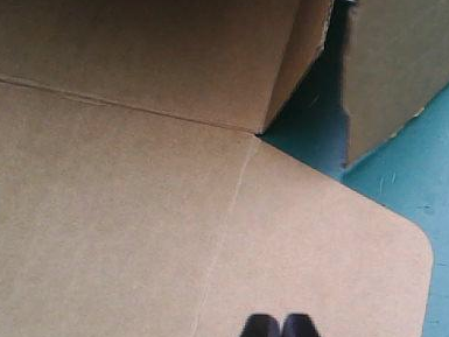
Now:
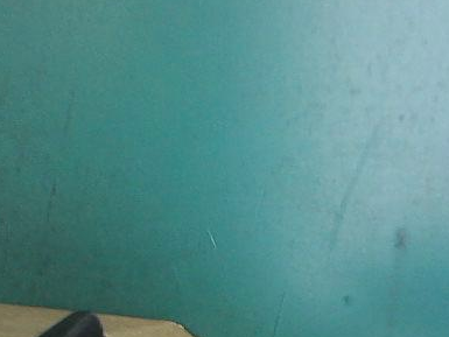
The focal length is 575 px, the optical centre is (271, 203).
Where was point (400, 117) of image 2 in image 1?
out of view
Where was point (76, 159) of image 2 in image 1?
out of view
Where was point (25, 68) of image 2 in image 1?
out of view
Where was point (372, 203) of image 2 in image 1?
out of view
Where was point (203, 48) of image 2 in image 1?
out of view
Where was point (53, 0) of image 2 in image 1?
out of view
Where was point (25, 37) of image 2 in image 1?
out of view
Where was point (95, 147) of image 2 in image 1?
out of view
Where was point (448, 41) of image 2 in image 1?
out of view
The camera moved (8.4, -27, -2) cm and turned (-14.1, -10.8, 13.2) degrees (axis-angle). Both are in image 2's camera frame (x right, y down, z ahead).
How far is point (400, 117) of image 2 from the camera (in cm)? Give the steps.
Same point in image 1: out of view, so can't triangulate
Estimated depth ≈ 27.2 cm
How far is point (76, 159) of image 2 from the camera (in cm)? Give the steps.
Same point in image 1: out of view, so can't triangulate
Estimated depth ≈ 32.1 cm
